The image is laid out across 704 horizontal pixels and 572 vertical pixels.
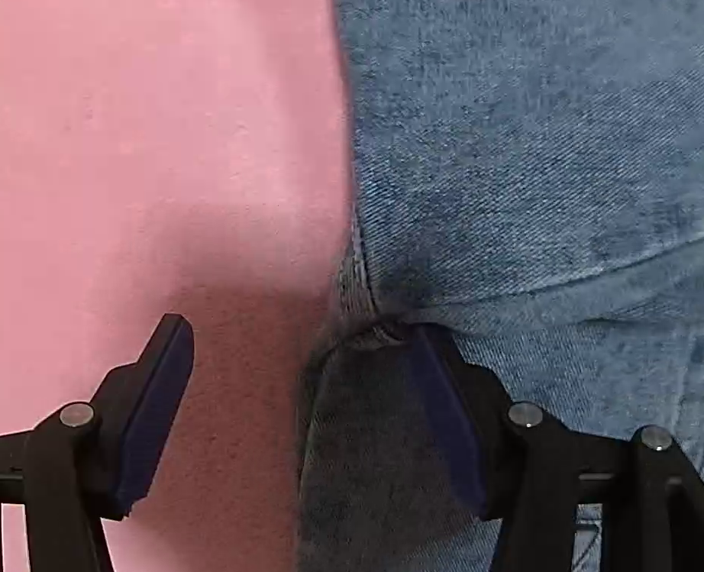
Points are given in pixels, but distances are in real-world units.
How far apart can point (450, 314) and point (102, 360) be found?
0.377 ft

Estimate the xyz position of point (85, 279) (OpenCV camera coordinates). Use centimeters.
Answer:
(-8.9, 0.1, 14.1)

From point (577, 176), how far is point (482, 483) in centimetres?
9.2

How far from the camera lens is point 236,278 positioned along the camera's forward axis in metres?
0.14

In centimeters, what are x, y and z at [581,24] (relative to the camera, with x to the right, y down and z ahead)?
(7.7, -8.0, 12.2)

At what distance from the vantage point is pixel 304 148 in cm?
13.3

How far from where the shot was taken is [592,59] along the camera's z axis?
12.3cm

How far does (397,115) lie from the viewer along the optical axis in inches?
5.08

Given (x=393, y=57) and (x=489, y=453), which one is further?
(x=393, y=57)

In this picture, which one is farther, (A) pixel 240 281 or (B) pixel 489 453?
(A) pixel 240 281

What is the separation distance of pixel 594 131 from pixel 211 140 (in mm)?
118

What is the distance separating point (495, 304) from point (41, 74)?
0.17 metres

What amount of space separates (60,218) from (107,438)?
3.90 inches

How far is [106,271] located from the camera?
0.460 feet

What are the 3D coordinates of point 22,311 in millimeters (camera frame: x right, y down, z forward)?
(-121, 15, 144)

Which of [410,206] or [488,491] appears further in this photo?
[410,206]

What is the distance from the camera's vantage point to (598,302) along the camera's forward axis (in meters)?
0.13

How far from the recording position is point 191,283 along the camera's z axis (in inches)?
5.50

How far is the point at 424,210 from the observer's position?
0.13 meters

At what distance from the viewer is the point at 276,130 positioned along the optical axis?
0.13 metres

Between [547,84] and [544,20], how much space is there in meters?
0.02
